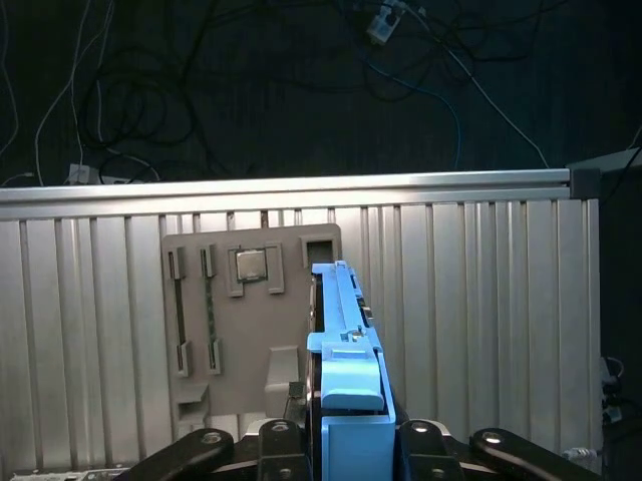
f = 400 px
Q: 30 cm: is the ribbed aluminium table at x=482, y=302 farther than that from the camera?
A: Yes
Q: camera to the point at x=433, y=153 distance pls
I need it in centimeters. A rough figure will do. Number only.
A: 133
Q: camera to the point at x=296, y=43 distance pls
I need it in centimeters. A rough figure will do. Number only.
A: 129
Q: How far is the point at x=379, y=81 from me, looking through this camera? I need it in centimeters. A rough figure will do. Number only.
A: 131
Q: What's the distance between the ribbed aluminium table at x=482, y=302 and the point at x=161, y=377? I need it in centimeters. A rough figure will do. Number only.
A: 40
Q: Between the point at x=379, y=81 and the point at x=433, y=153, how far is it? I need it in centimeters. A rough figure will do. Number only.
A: 30
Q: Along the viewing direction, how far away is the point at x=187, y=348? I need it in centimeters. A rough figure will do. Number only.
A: 45
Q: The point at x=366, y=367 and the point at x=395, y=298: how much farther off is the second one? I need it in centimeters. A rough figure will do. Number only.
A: 37
